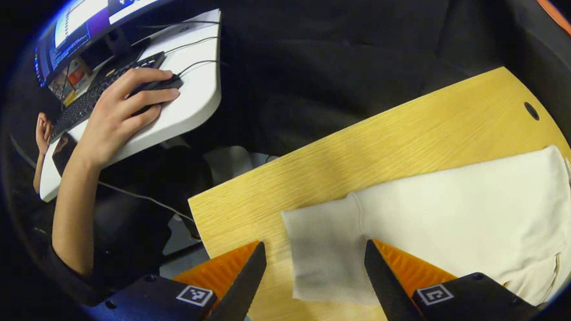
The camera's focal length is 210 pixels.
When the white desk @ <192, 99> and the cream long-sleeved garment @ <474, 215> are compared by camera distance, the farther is the white desk.
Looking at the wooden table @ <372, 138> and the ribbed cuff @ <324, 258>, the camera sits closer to the ribbed cuff.
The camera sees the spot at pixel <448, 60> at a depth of 45.5 centimetres.
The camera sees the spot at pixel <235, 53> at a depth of 67.5 centimetres.
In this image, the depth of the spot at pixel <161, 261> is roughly 42.3 centimetres.
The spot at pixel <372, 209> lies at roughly 14.4 centimetres from the camera.
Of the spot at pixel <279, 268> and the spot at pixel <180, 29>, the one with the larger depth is the spot at pixel <180, 29>.
